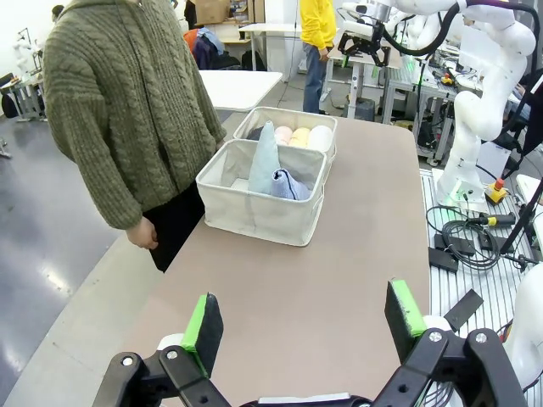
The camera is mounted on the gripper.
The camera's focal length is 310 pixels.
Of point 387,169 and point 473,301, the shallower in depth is point 473,301.
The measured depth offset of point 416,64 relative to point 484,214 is one thousand six hundred eighty-two millimetres.
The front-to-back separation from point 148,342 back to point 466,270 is two hundred sixty-seven millimetres.
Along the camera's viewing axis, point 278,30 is three thousand two hundred eighty-six millimetres out.
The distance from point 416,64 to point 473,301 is two thousand seven hundred fourteen millimetres.
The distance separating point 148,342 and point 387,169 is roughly eight hundred fifty millimetres.
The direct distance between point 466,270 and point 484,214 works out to two hundred seventy-eight millimetres.
